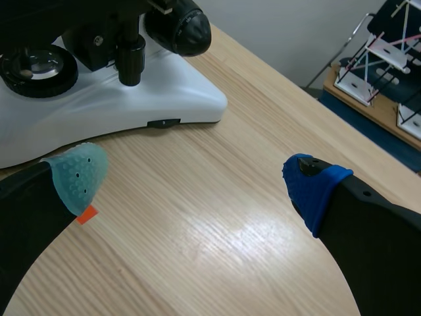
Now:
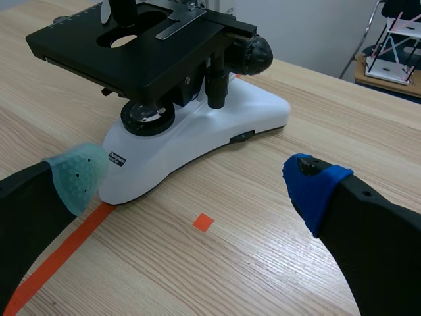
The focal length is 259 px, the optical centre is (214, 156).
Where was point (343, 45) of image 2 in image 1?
[324, 48]
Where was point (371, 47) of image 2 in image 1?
[348, 59]
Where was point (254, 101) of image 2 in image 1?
[186, 86]
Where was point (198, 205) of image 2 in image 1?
hidden
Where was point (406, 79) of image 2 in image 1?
[368, 100]
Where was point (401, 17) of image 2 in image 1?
[382, 37]
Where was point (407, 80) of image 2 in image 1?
[369, 102]
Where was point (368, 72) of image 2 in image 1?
[336, 83]
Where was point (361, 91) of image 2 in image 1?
[312, 105]
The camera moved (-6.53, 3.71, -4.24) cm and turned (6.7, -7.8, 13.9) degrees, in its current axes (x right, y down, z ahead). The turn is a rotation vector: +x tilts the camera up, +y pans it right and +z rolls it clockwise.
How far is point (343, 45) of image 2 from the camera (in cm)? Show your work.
In image 1: (324, 48)
Lens distortion: small
With the camera's turn undone = (324, 48) rotated by (-6.7, 7.8, -13.9) degrees = (335, 49)
Shift in x = 335 − 343 = -8 px, too small to triangulate
Depth ≈ 133.0 cm
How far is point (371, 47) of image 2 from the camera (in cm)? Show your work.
In image 1: (348, 59)
Lens distortion: small
With the camera's turn undone = (348, 59) rotated by (-6.7, 7.8, -13.9) degrees = (363, 52)
Shift in x = 363 − 371 = -8 px, too small to triangulate
Depth ≈ 113.4 cm
